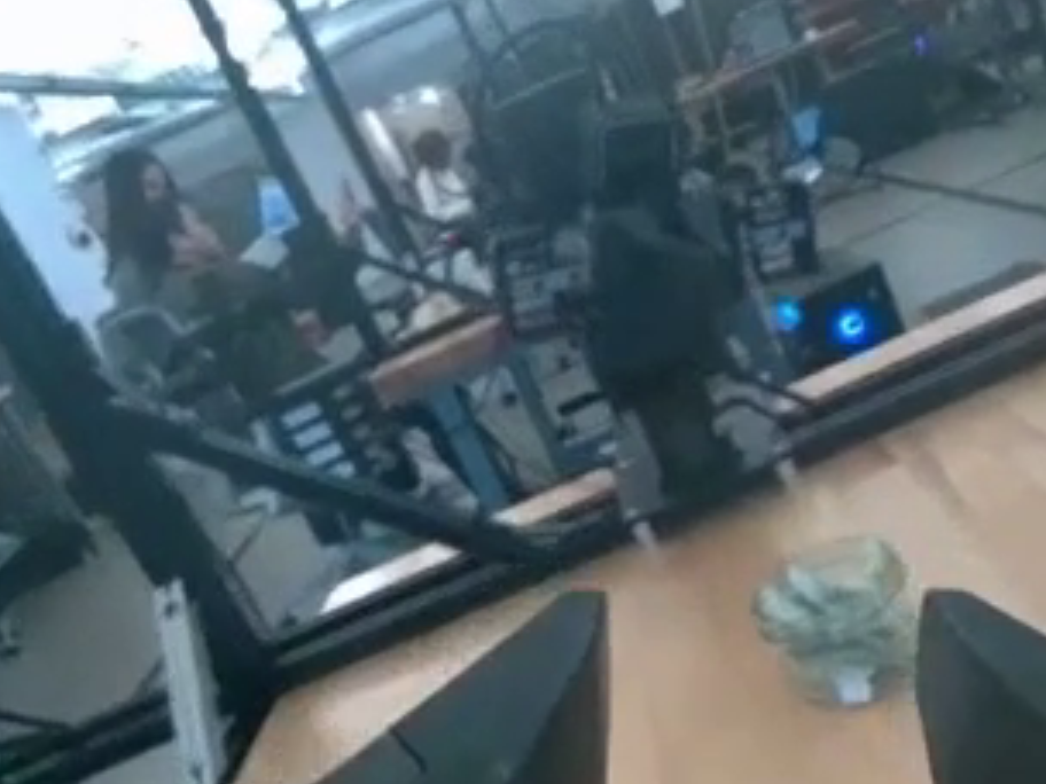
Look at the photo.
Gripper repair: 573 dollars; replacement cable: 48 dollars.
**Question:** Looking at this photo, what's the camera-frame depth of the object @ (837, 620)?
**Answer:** approximately 0.474 metres

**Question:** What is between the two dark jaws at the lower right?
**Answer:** It is a pale green, crumpled-looking bundle with a small white patch near its bottom.

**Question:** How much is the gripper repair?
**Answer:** 573 dollars

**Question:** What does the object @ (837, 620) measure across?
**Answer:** approximately 0.064 metres

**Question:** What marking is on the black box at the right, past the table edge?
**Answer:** A glowing blue ring

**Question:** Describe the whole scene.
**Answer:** A tilted, blurry view shows a wooden table with a pale green bundled object between two dark gripper fingers. Beyond a dark metal frame is a cluttered workspace with equipment and blue lights. A person with long dark hair sits at the left, and another figure is farther back.

